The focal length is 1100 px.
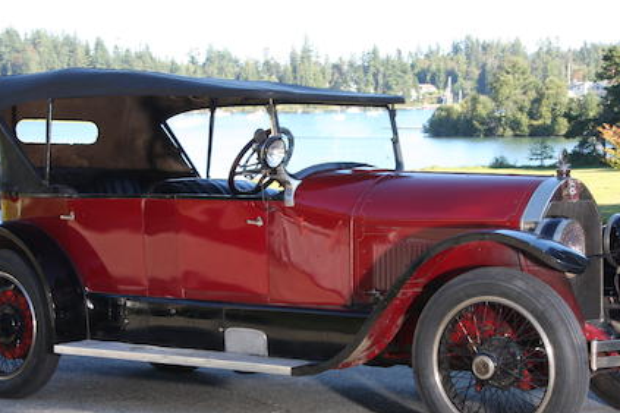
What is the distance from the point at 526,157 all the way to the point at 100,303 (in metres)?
54.6

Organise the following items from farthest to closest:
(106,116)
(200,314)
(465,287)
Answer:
(106,116) → (200,314) → (465,287)

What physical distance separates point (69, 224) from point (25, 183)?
486 millimetres

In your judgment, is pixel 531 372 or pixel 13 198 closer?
pixel 531 372

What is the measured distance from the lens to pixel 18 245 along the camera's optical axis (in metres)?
6.66

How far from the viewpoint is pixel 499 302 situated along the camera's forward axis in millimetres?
5141

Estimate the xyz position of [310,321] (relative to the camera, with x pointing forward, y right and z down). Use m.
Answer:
(5.90, 0.00, 0.62)

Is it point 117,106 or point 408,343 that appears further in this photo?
point 117,106

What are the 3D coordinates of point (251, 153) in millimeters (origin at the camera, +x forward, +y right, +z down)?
(6266, -332, -303)

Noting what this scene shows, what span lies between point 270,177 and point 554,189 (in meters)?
1.52

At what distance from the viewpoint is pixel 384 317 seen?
5482 mm

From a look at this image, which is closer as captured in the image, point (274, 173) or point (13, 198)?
point (274, 173)

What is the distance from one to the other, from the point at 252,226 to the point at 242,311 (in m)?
0.48

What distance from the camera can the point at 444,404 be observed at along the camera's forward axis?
17.4 ft

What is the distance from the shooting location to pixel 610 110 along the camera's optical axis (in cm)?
5925

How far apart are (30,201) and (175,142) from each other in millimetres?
1109

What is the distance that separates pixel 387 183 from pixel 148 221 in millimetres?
1431

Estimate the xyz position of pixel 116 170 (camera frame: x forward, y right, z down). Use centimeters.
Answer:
(748, -131, -24)

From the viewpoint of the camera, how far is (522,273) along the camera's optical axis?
514 centimetres

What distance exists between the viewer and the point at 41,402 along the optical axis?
21.9ft

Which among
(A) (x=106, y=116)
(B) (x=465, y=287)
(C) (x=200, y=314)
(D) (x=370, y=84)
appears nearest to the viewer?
(B) (x=465, y=287)

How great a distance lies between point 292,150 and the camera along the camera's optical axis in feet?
20.2

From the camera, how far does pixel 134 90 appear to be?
6.46 meters
